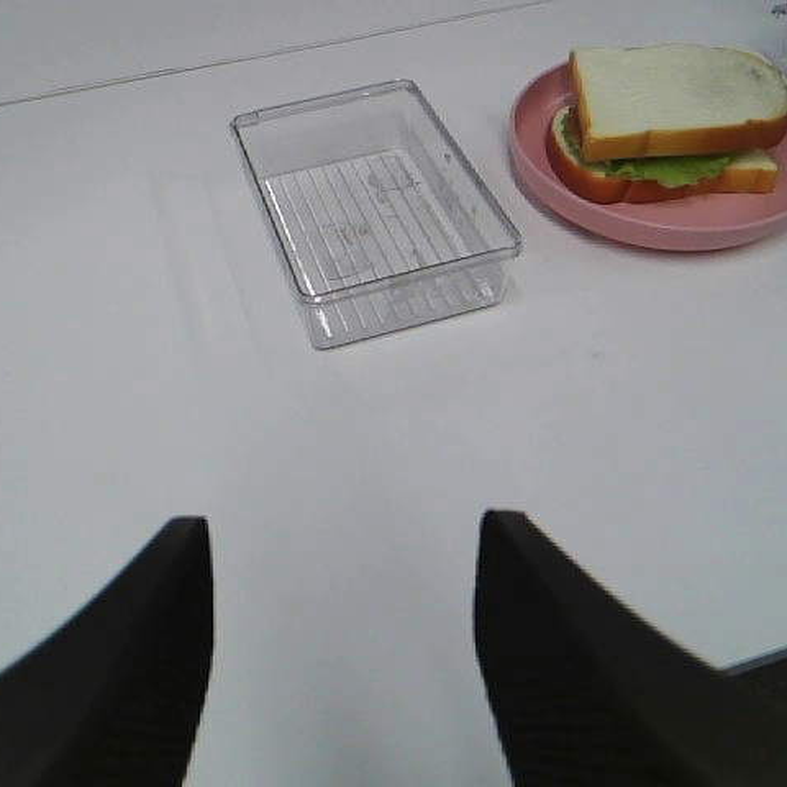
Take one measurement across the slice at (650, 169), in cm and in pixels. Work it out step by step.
Real size ≈ 13.9 cm
Opposite edges: (546, 147), (756, 193)
Size in pixels = √((756 - 546)² + (193 - 147)²) = 215 px
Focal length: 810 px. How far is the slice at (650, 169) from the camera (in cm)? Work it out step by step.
Distance = focal length · real size / size in pixels = 810 · 13.9 / 215 = 52.4 cm
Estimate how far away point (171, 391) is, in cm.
46.2
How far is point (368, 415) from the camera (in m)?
0.44
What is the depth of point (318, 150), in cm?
58.7
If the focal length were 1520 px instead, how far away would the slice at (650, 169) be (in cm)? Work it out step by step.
Distance = focal length · real size / size in pixels = 1520 · 13.9 / 215 = 98.3 cm
